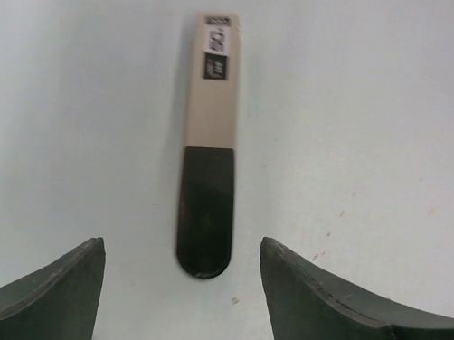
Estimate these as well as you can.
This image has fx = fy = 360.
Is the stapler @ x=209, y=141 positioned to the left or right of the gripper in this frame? right
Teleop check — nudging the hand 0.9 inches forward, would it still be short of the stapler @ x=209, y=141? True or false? true
